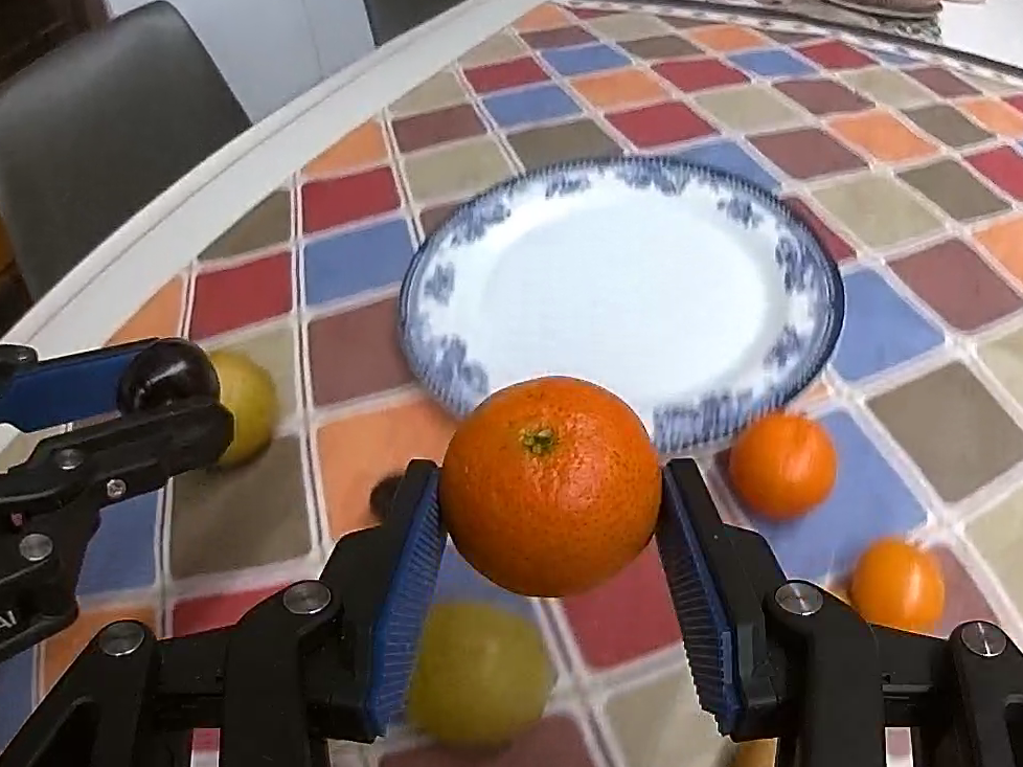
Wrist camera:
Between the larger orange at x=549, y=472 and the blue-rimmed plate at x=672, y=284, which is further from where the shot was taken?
The blue-rimmed plate, by depth.
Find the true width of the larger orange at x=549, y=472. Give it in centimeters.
About 3.8 cm, judging by the image.
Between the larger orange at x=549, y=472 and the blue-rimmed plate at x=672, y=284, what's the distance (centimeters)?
The distance is about 23.1 cm.
